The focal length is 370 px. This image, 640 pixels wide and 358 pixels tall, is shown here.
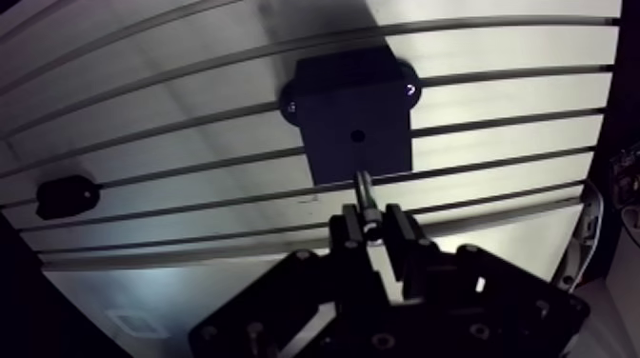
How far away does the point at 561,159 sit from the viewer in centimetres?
33.2

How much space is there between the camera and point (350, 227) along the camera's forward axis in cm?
15.3

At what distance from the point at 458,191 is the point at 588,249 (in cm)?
24.8

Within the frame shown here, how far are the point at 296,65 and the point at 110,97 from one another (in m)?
0.179

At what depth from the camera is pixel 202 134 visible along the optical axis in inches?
12.88

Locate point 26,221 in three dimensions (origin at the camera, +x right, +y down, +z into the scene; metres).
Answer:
(-0.409, 0.056, 0.417)

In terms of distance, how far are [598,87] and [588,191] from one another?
0.155 m

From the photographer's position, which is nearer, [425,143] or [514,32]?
[514,32]

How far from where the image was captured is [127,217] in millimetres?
405

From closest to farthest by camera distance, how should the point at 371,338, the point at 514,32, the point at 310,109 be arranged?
the point at 371,338
the point at 310,109
the point at 514,32

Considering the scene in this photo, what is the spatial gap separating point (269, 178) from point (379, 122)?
0.503ft

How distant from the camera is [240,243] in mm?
423

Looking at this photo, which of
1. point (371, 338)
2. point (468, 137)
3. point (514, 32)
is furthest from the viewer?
point (468, 137)

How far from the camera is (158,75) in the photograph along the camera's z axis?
29.2cm

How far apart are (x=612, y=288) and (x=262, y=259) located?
9.324 feet

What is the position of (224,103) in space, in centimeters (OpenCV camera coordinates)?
(-7.1, -6.9, 30.5)

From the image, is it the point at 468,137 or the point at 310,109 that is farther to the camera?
the point at 468,137

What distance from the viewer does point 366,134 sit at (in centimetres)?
24.1

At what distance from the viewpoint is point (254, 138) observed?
12.95 inches

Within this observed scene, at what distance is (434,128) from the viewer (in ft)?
1.057

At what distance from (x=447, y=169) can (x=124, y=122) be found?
12.69 inches

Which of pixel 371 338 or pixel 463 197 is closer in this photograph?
pixel 371 338

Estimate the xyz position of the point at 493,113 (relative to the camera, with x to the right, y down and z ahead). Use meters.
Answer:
(0.174, -0.064, 0.303)
